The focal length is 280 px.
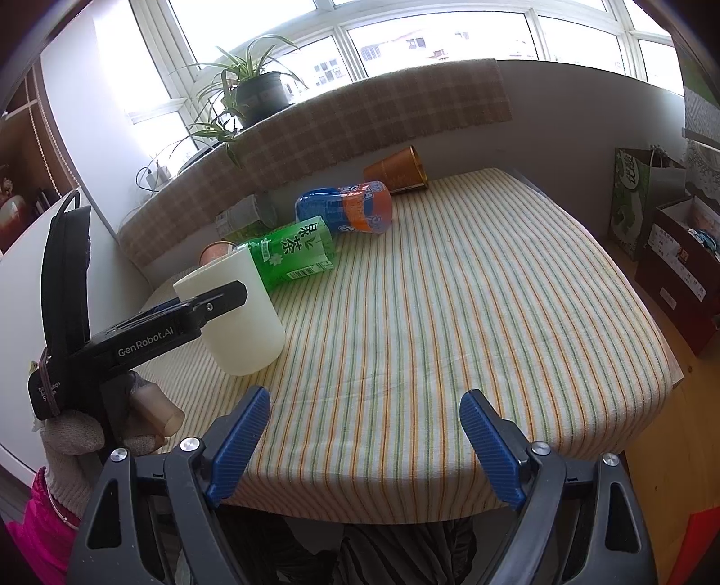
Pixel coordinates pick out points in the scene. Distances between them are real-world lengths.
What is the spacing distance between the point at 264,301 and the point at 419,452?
0.523ft

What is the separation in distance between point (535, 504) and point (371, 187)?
325 mm

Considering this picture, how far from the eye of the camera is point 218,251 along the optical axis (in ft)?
1.08

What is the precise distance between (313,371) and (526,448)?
0.18 metres

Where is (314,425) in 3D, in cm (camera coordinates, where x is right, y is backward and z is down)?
(-3.4, -18.6, 8.4)

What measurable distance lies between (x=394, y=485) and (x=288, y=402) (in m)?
0.10

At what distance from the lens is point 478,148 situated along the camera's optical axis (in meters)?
0.40

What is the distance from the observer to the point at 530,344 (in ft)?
0.55

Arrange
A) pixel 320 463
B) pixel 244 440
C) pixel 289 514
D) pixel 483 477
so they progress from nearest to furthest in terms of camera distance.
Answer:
pixel 244 440, pixel 483 477, pixel 320 463, pixel 289 514

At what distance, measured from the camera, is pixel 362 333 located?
231mm

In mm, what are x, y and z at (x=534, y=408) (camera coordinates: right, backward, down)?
(106, -138, 61)

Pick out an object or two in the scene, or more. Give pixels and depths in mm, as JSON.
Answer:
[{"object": "cup", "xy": [245, 324], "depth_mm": 199}]

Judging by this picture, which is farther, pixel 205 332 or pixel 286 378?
pixel 286 378

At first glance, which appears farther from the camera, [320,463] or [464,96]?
[464,96]

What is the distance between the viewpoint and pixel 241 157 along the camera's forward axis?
16.14 inches

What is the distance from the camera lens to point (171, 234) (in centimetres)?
51.0

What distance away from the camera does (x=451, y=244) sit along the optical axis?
0.27 meters

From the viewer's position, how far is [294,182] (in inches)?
17.93
